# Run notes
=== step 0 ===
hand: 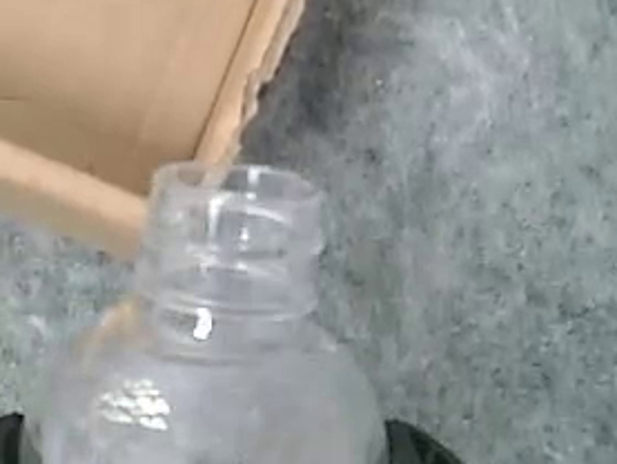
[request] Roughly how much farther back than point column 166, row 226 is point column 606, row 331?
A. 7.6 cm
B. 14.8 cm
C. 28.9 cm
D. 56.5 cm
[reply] A.
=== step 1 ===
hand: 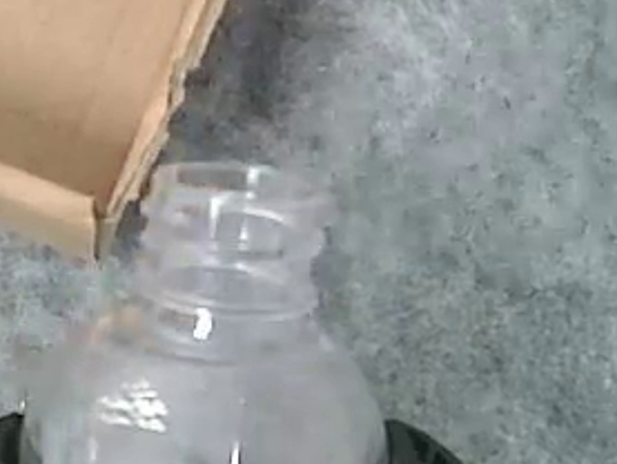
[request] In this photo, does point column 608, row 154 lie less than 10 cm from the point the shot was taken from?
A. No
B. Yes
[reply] A.
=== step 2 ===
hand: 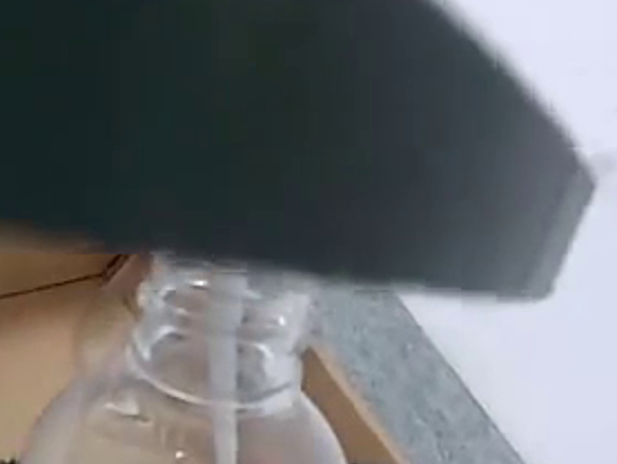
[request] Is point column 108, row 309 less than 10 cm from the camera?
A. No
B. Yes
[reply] A.
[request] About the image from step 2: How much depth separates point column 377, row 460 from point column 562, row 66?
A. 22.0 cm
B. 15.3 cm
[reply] B.
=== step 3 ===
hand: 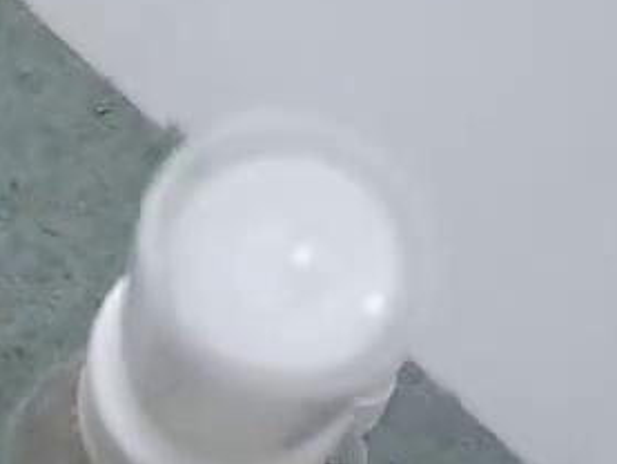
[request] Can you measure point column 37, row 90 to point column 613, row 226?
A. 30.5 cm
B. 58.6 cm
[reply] A.
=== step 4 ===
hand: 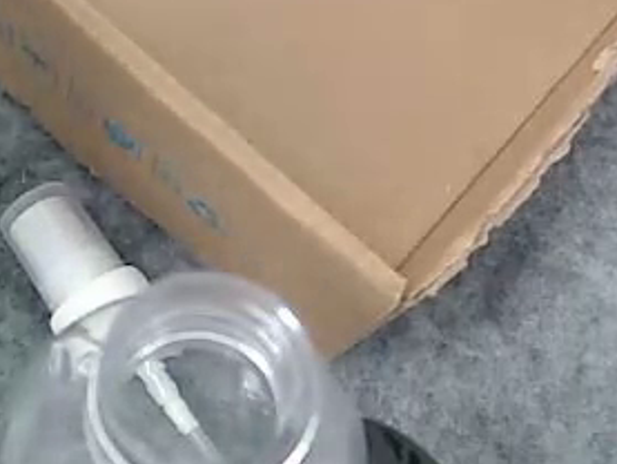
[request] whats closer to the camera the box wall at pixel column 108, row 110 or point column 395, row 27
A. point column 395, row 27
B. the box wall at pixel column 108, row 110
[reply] B.
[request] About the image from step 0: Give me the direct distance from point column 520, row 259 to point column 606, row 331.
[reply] 2.1 cm
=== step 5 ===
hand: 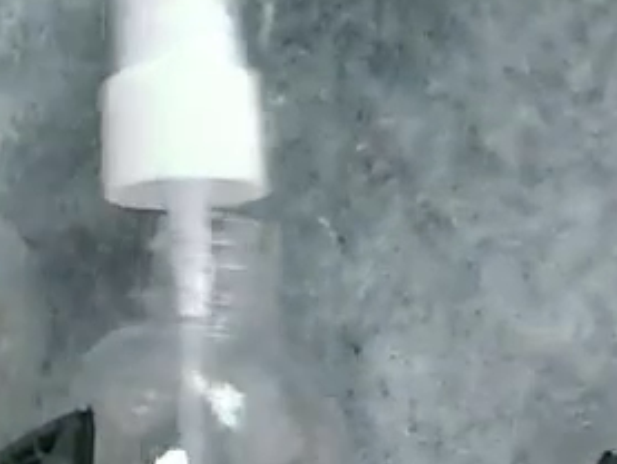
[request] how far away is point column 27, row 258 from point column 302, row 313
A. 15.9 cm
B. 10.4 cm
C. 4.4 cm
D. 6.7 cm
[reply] C.
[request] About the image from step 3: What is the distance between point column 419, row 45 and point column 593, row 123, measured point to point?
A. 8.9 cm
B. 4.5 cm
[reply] A.
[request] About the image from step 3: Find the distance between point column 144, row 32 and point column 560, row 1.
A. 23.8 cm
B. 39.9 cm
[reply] A.
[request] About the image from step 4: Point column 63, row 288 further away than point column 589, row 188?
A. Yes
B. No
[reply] B.
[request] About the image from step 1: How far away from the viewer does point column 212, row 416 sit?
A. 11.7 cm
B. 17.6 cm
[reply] A.
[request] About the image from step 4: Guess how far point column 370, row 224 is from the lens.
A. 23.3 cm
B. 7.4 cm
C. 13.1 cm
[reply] A.
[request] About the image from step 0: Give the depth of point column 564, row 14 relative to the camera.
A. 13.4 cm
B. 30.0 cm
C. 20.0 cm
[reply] C.
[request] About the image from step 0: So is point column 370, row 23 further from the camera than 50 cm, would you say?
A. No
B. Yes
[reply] A.
